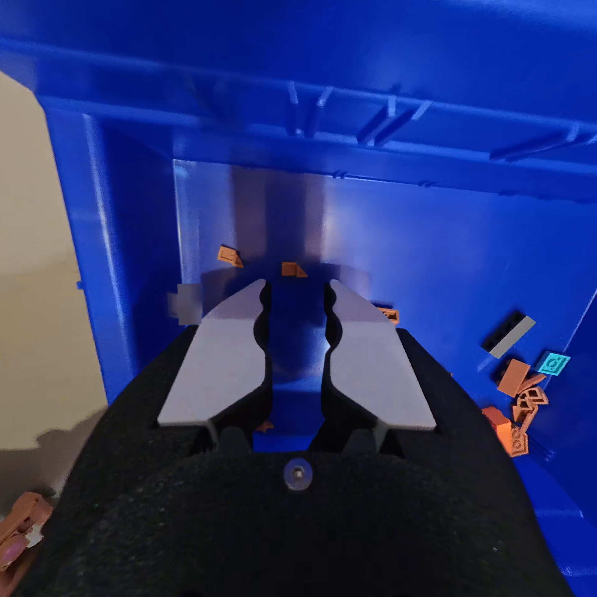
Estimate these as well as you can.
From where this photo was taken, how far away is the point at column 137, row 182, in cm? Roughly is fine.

10 cm from the camera.

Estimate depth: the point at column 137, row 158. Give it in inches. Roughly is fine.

It's about 4 in away.

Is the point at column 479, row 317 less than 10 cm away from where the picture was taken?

No

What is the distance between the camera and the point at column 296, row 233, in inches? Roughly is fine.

It's about 6 in away.

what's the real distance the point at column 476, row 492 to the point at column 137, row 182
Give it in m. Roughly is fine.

Roughly 0.14 m in a straight line.

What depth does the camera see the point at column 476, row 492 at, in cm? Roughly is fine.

It's 5 cm away.

